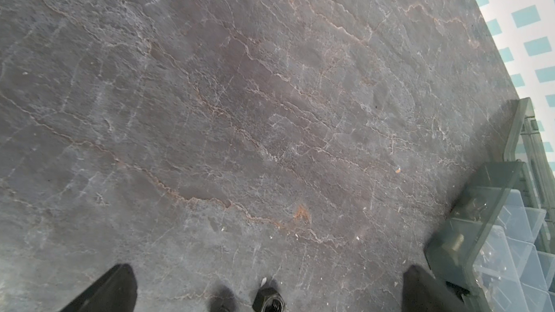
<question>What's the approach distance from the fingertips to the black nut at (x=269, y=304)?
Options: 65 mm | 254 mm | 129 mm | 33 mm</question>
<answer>65 mm</answer>
